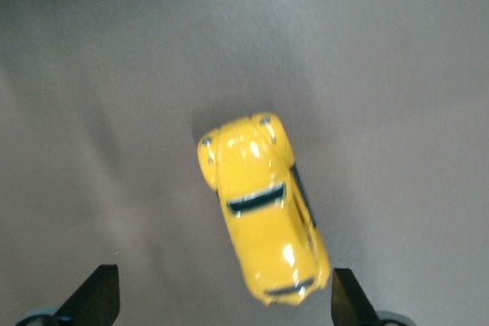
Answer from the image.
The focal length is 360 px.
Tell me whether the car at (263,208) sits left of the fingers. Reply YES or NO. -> NO.
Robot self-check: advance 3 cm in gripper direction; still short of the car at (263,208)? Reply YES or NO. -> NO.
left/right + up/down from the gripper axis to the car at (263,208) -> Right by 1.7 cm, up by 3.3 cm.
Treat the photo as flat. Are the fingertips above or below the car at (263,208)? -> Below.
